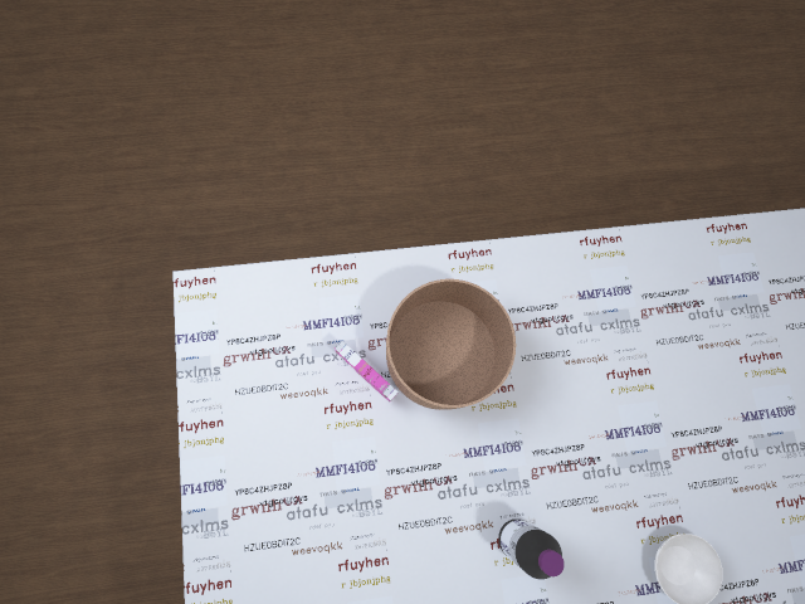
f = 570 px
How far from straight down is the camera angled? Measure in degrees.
14°.
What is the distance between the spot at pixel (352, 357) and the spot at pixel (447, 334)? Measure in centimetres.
17.4 cm.
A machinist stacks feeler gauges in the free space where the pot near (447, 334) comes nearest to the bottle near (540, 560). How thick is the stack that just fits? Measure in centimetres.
19.0 cm.
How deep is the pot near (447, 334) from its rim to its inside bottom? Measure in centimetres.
12.2 cm.
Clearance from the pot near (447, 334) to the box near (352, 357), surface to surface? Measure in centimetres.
0.7 cm.
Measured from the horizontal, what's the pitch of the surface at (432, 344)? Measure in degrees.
0°.
